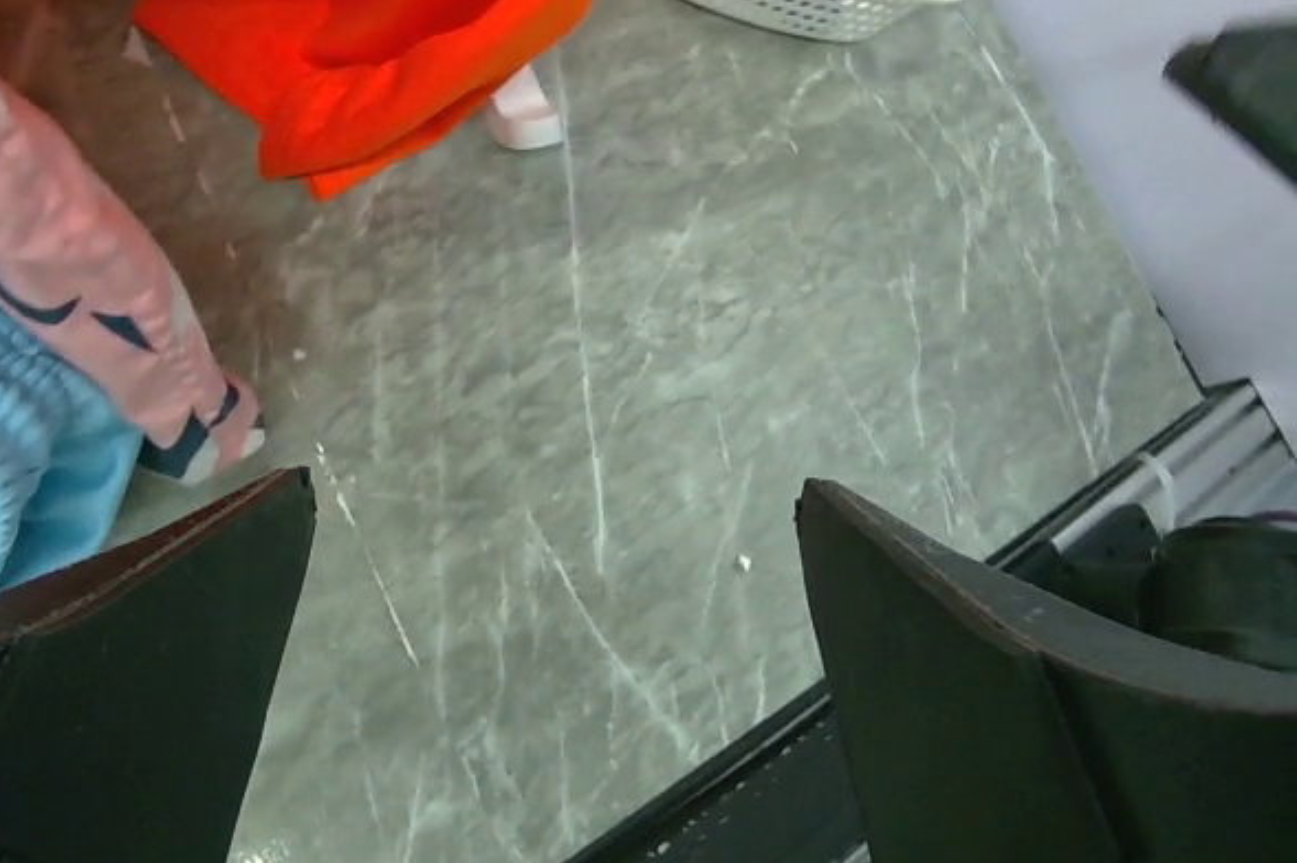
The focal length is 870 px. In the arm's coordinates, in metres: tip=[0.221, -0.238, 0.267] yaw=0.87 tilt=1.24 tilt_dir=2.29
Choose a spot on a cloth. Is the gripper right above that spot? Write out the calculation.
Cloth: at (355, 1)
Going straight down, the gripper lands at: (336, 604)
Error right in the image: about -0.030 m, after correcting for the viewing angle (in raw pixels, the point is right of the landing spot)
Error up in the image: about 0.244 m
Image right, in the arm's axes = (cos(yaw), sin(yaw)) = (cos(0.87), sin(0.87)) = (0.645, 0.764)
Image up, in the arm's axes = (-sin(yaw), cos(yaw)) = (-0.764, 0.645)
Move = error right * image right + error up * image up = -0.030 * (0.645, 0.764) + 0.244 * (-0.764, 0.645) = (-0.206, 0.134) m
Target = tip + move = (0.221, -0.238) + (-0.206, 0.134) = (0.015, -0.104) m
Distance to move = sqrt((-0.206)^2 + 0.134^2) = 0.246 m
Lined up (within 0.02 m)? 0.246 >= 0.02, so no
